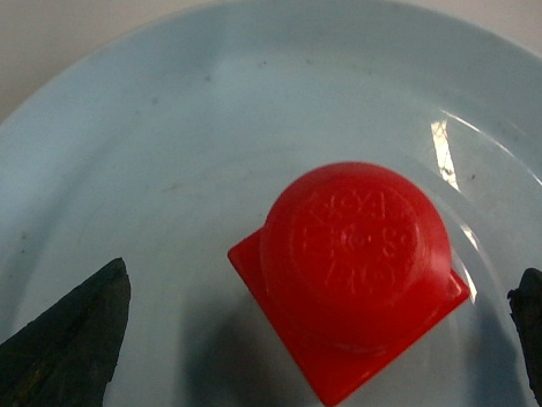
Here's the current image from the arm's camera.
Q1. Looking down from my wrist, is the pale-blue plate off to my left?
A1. Yes

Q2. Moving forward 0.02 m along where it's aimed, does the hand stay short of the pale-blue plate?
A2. Yes

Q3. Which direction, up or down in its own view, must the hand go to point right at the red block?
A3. Up

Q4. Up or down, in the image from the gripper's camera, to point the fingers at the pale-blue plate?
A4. Up

